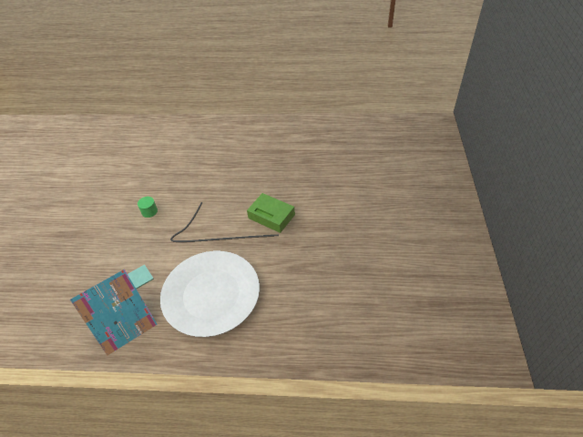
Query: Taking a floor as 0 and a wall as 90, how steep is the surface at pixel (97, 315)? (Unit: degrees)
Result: 57°
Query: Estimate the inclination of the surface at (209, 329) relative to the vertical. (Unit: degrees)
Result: 76°
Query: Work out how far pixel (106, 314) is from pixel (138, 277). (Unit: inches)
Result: 5.4 inches
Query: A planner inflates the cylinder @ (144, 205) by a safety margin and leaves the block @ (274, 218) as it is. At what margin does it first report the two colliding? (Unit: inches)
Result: 9.2 inches
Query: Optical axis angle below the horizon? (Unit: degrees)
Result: 49°
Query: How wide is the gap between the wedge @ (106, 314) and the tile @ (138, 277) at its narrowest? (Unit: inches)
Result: 1.2 inches
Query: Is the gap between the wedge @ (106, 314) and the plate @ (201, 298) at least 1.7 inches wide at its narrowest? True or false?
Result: false
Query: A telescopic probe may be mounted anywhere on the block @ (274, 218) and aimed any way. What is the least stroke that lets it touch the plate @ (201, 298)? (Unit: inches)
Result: 4.4 inches
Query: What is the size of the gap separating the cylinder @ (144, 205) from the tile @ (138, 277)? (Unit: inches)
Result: 5.8 inches
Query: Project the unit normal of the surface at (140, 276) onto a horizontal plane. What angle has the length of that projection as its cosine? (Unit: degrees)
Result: 90°
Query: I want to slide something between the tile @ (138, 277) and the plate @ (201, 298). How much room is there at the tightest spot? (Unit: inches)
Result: 1.5 inches
